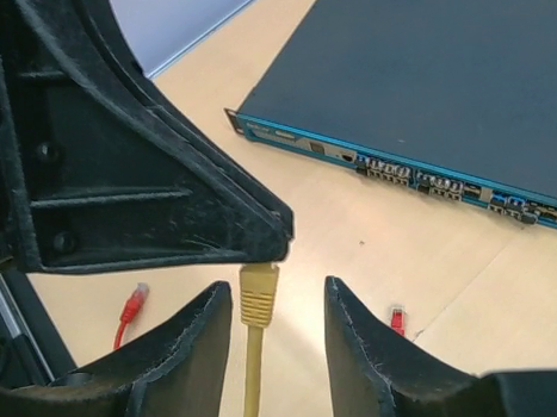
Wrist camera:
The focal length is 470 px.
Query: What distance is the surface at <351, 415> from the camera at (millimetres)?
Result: Close to 77 mm.
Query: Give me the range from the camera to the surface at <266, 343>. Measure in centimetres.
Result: Its depth is about 42.9 cm.
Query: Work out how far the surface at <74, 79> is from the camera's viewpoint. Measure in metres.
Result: The camera is 0.141 m from the surface at <74, 79>.
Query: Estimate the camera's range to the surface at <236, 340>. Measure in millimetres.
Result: It's 440 mm away.
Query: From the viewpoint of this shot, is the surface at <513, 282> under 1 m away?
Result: yes
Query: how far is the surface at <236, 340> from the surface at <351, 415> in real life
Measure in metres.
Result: 0.378 m or so.
